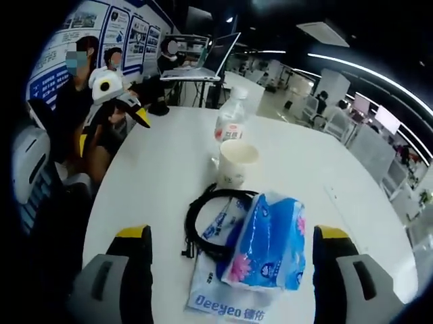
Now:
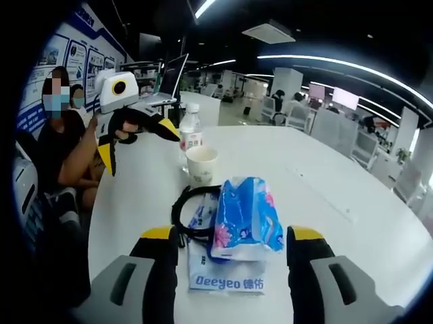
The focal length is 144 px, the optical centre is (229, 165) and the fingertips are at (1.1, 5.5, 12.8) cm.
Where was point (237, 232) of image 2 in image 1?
[259, 266]
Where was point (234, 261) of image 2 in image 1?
[243, 289]
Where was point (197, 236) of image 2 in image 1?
[211, 251]
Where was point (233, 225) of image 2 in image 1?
[257, 259]
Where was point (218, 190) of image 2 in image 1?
[249, 199]
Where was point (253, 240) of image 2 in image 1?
[274, 284]
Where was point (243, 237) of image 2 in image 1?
[264, 275]
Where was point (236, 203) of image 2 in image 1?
[266, 226]
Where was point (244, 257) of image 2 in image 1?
[255, 289]
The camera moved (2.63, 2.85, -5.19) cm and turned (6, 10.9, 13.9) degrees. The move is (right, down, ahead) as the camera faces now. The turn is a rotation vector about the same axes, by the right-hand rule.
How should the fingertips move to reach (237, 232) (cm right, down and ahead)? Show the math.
Match in image 1: (259, 266)
Lens distortion: too large to triangulate
Depth by eye ≈ 16.6 cm
Right of the camera ≈ 1.1 cm
Down from the camera ≈ 8.4 cm
From the fingertips = (right, down, depth) − fingertips = (1.1, 8.4, 16.6) − (1.1, 5.5, 12.8) = (0.0, 2.9, 3.8) cm
Between the fingers? no
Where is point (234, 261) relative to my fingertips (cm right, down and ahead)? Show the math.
Match in image 1: (243, 289)
Lens distortion: too large to triangulate
Depth by eye ≈ 17.6 cm
Right of the camera ≈ 0.8 cm
Down from the camera ≈ 14.1 cm
From the fingertips = (right, down, depth) − fingertips = (0.8, 14.1, 17.6) − (1.1, 5.5, 12.8) = (-0.3, 8.6, 4.8) cm
Between the fingers? no
